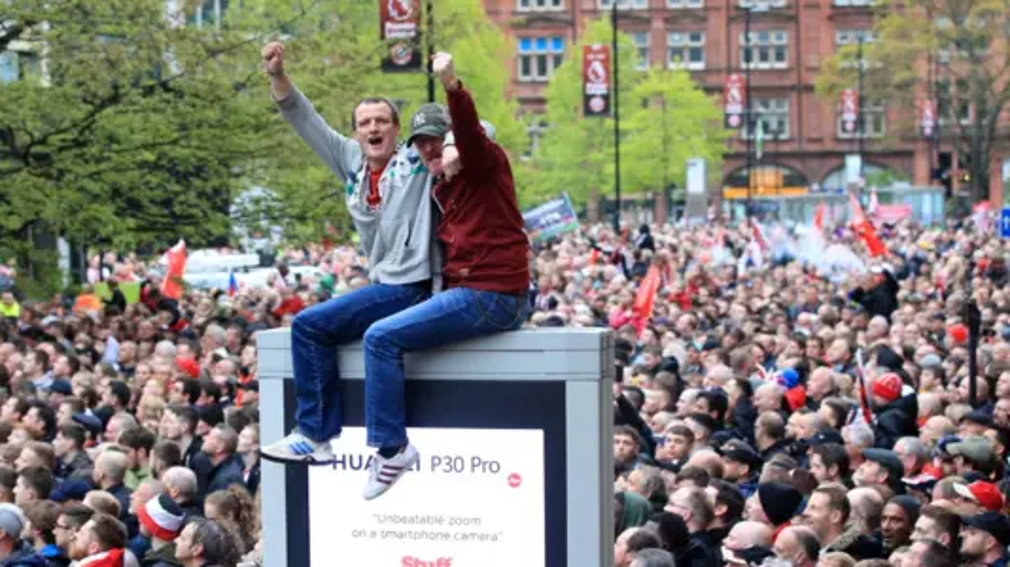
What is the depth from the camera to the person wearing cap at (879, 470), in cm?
1227.3
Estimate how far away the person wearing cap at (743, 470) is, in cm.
1335.9
